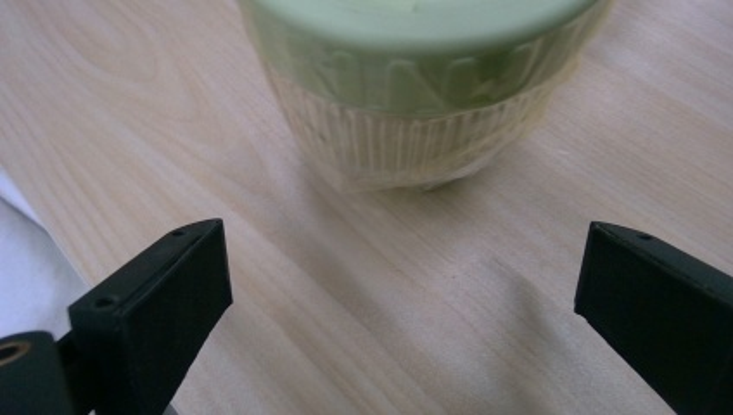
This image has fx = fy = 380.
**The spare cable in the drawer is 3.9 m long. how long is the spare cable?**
3.9 m

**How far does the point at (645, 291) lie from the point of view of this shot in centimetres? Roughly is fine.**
7 centimetres.

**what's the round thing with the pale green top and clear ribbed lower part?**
a tub or cup-like container

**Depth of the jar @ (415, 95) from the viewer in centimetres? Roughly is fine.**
7 centimetres.

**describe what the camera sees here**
Two black gripper fingers reach in from the sides over a pale wood-grain surface, with a pale green and clear ribbed round item at the top of the frame.

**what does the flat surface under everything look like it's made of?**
light wood or wood-look laminate

